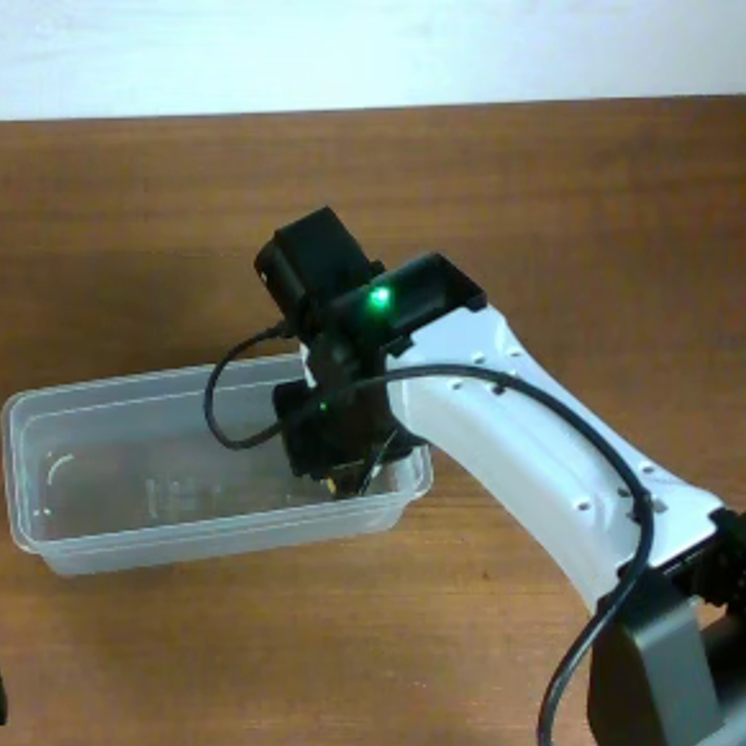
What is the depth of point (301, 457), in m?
0.778
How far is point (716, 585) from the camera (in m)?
0.521
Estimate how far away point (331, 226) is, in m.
0.687
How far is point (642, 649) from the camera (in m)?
0.461
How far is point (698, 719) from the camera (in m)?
0.482
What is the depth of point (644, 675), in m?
0.468
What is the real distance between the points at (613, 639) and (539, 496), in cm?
8.1
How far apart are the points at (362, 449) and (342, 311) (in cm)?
17.4
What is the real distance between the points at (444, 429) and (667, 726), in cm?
18.2
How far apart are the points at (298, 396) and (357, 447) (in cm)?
5.6
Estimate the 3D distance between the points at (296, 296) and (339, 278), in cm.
3.4
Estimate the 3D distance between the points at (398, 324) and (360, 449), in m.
0.184
